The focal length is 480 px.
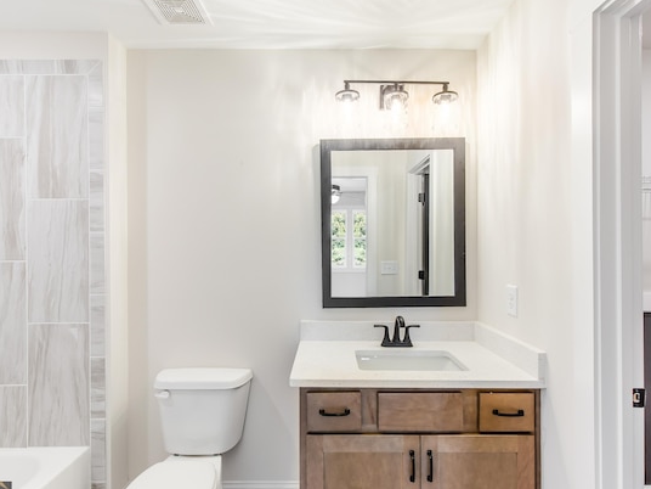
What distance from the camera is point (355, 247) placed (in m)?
2.40

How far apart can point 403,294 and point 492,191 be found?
2.15ft

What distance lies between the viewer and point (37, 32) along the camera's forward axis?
227cm

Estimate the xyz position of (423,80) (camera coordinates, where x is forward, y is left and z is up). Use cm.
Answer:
(245, -50, 83)

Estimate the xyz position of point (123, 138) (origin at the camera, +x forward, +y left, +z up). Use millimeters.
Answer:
(2393, 1011, 531)

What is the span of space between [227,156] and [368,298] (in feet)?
3.33

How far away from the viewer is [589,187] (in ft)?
4.53

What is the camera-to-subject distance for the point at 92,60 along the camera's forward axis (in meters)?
2.27

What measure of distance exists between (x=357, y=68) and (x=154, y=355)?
1.78 metres

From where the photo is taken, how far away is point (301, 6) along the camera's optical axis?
2.02 meters

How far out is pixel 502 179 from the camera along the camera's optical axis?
2102 millimetres

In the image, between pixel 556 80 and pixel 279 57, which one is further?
pixel 279 57

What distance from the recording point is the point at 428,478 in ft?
5.67

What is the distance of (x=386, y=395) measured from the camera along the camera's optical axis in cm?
176

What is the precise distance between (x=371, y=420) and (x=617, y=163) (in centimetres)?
116

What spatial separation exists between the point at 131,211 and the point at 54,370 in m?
0.84

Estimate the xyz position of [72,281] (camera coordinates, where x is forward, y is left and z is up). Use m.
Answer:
(2.26, 1.20, -0.18)

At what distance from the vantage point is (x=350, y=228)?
7.87ft

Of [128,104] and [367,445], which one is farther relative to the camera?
[128,104]

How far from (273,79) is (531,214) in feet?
4.64

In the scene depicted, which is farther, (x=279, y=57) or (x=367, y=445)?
(x=279, y=57)
